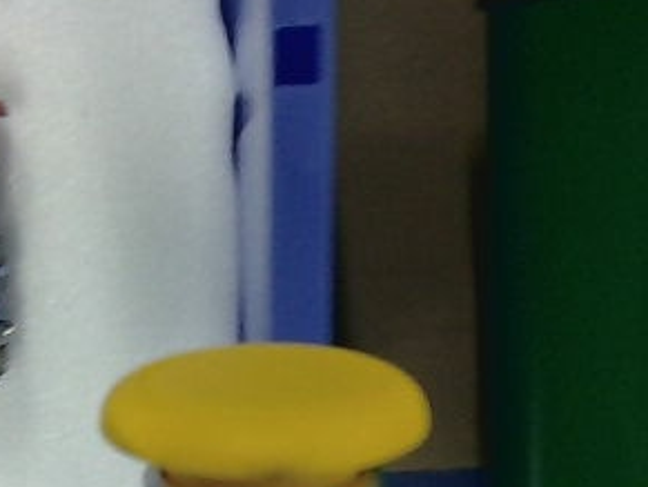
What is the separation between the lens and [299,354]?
142mm

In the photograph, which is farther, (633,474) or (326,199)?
(633,474)

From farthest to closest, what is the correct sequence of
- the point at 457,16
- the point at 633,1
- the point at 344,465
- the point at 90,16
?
the point at 457,16 → the point at 90,16 → the point at 633,1 → the point at 344,465

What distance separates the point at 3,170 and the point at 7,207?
1.1 cm

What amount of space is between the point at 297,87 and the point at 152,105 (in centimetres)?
11.1

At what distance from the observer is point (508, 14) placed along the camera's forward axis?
26.9cm

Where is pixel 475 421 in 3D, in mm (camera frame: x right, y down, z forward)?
(49, 58, 341)

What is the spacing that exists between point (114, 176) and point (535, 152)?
0.375ft

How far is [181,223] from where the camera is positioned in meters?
0.296

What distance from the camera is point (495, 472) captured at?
0.279 metres

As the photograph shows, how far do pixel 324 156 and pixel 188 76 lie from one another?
0.368 feet

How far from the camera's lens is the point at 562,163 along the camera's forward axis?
0.270m

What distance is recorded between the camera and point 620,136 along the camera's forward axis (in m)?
0.271

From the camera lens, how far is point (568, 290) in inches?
10.70

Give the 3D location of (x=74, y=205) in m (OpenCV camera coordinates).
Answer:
(-0.071, -0.011, 0.293)

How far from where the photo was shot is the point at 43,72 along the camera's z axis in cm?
29.1

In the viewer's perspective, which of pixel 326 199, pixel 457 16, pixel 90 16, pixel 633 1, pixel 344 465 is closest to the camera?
pixel 344 465

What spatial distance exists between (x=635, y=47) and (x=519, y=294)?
2.60 inches

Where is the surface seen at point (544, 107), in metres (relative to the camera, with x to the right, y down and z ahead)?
(0.054, -0.033, 0.269)

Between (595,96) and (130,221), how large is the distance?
0.418 feet

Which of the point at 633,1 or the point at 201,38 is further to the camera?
the point at 201,38

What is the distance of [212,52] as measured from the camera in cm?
29.4
